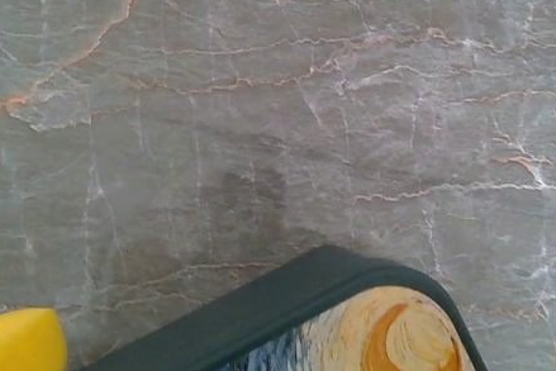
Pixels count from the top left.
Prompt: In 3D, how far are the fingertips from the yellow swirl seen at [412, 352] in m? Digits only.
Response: 0.019

